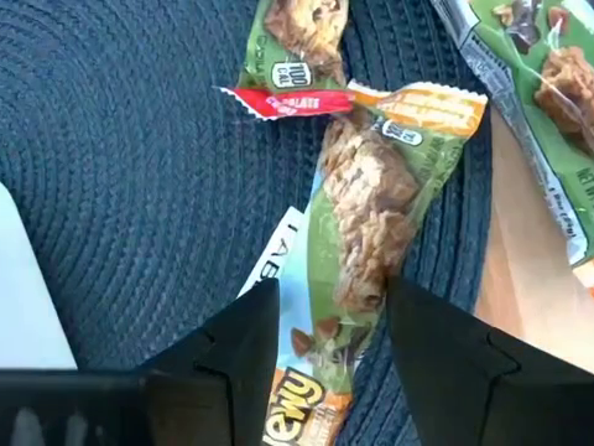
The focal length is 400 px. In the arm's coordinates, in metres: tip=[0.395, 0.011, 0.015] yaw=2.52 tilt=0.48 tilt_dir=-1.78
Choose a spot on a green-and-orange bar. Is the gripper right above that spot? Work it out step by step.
Green-and-orange bar: pixel (376, 203)
Spot straight below the gripper: (335, 296)
Gap right in the image ≈ 0.011 m
Gap up in the image ≈ 0.025 m
Image right, in the arm's axes = (cos(yaw), sin(yaw)) = (cos(2.52), sin(2.52)) = (-0.813, 0.582)
Image up, in the arm's axes = (-sin(yaw), cos(yaw)) = (-0.582, -0.813)
Move = gap right × image right + gap up × image up = 0.011 × (-0.813, 0.582) + 0.025 × (-0.582, -0.813) = (-0.023, -0.014) m
Goal = tip + move = (0.395, 0.011) + (-0.023, -0.014) = (0.372, -0.003) m
Length of the move = √((-0.023)² + (-0.014)²) = 0.027 m
Lined up (within 0.02 m)? 0.027 ≥ 0.02, so no
